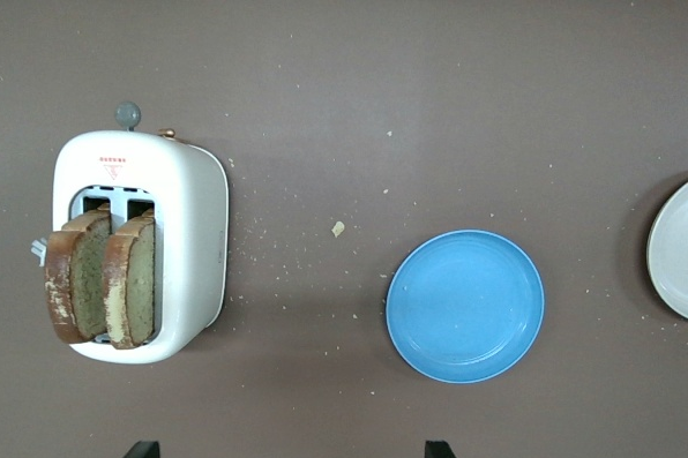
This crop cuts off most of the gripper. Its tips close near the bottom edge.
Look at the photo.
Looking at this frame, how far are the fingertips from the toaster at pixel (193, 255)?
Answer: Around 0.30 m
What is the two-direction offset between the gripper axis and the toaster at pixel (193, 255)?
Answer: 0.12 m left, 0.06 m up
